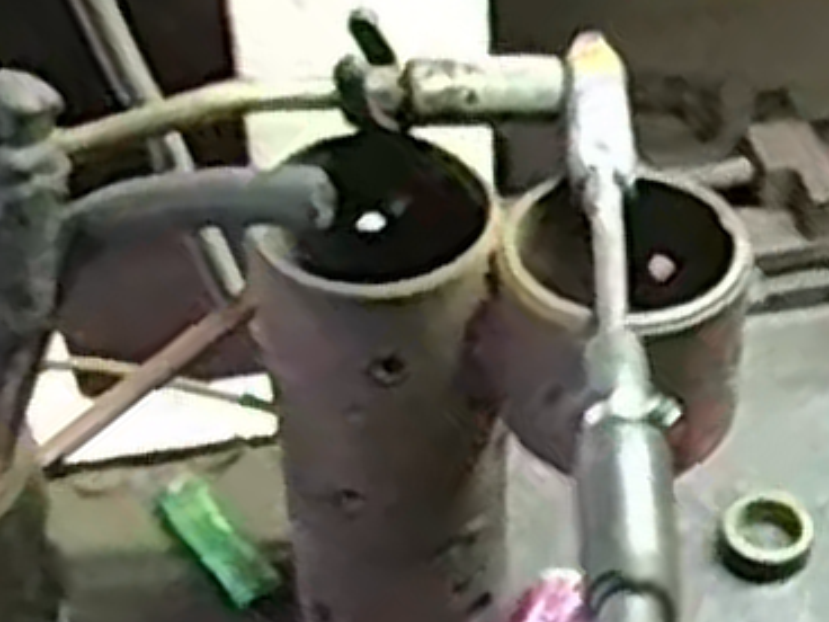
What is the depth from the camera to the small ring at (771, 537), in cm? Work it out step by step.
Edge pixels: (716, 537), (815, 537)
True size across the line of sight ~ 4.6 cm
Size in the image = 815 - 716 = 99 px
Focal length ~ 1790 px
Depth = focal length * true size / size in the image = 1790 * 4.6 / 99 = 83.2 cm
